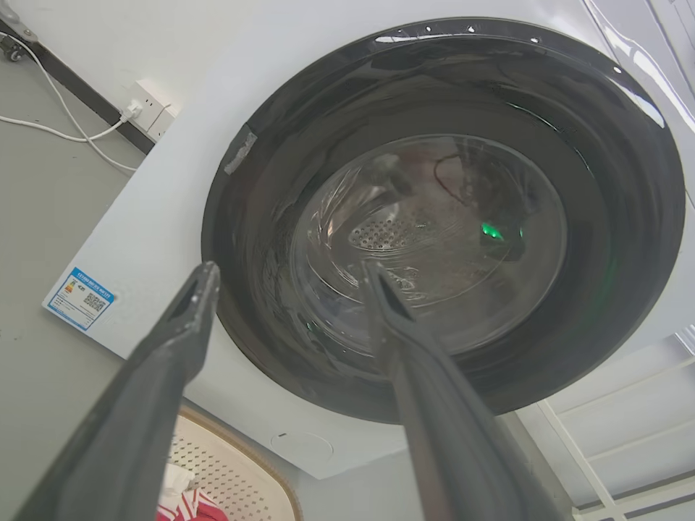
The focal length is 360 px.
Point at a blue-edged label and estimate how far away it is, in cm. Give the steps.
Position in the image: (82, 299)
Opposite edges: (61, 286), (100, 314)
Span in pixels = √((100 - 61)² + (314 - 286)²) = 48 px
Actual span ≈ 7.0 cm
Distance from the camera = focal length · actual span / span in pixels = 360 · 7.0 / 48 = 52.5 cm
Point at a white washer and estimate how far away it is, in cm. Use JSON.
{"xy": [140, 254], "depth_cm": 46.6}
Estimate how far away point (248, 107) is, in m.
0.349
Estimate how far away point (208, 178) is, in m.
0.393
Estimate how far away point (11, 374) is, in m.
0.486
